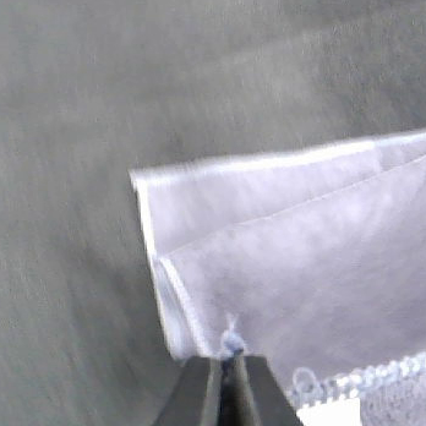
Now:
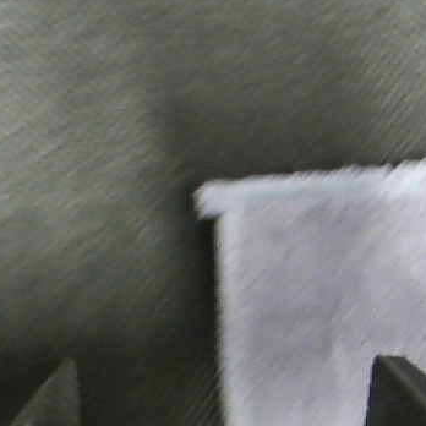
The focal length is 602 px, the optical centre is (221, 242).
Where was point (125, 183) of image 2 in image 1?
[132, 318]
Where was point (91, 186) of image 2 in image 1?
[120, 322]
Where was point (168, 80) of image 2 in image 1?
[141, 279]
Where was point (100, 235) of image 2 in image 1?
[126, 339]
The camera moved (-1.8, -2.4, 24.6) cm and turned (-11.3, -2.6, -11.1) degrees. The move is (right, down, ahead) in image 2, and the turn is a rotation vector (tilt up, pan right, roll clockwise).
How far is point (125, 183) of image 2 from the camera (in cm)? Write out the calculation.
Match in image 1: (132, 318)
Lens distortion: small
Without the rotation = (132, 318) rotated by (11.3, 2.6, 11.1) degrees = (158, 184)
Parallax in x = 158 − 125 = 33 px
Pixels from centre = 158 − 221 = -63 px
Depth = (focal length × move right − pixels from centre × move ahead) ÷ parallax = (602 × (-1.8) − (-63) × 24.6) ÷ 33 = (-1083.6 − (-1549.8)) ÷ 33 = 466.2 ÷ 33 = 14.1 cm
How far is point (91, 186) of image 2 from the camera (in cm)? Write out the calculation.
Match in image 1: (120, 322)
Lens distortion: small
Without the rotation = (120, 322) rotated by (11.3, 2.6, 11.1) degrees = (146, 185)
Parallax in x = 146 − 91 = 55 px
Pixels from centre = 146 − 221 = -75 px
Depth = (focal length × move right − pixels from centre × move ahead) ÷ parallax = (602 × (-1.8) − (-75) × 24.6) ÷ 55 = (-1083.6 − (-1845)) ÷ 55 = 761.4 ÷ 55 = 13.8 cm
